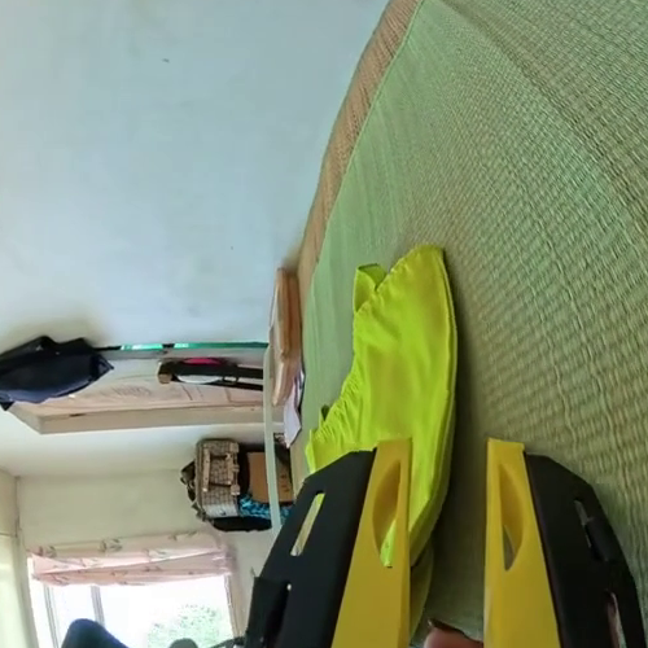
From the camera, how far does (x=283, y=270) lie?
157.2 cm

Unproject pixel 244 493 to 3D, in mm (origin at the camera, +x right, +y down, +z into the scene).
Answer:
(-813, 1483, 3185)

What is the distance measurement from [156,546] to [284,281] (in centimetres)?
333.4

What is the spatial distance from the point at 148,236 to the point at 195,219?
19.9 cm

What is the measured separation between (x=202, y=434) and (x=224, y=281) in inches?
83.97

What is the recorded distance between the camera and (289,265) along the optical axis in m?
1.575

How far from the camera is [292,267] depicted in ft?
5.187

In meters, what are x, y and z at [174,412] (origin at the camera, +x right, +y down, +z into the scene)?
(-1.332, 0.673, 3.113)

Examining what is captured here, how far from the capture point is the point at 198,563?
130.79 inches

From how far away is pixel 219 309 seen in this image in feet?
5.910

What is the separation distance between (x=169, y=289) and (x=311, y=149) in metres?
0.882

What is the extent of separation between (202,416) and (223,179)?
2419mm

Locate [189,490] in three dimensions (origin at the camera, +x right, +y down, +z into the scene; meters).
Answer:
(-1.441, 1.528, 3.417)

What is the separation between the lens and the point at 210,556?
3370 mm

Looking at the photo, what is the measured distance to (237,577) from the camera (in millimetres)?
3347

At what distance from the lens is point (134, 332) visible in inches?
73.57

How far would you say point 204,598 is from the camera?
321.9cm
